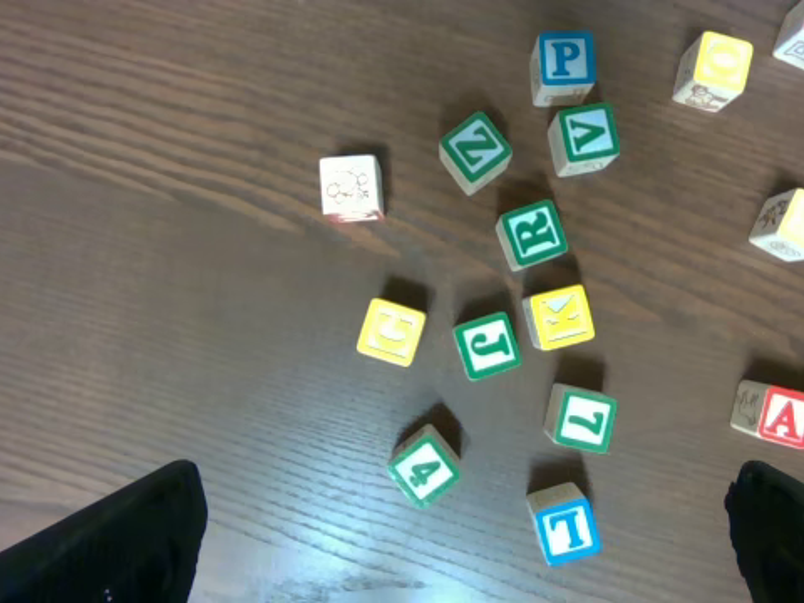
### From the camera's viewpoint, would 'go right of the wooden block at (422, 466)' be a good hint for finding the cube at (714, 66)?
yes

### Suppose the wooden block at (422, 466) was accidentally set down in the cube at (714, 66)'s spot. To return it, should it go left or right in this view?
left

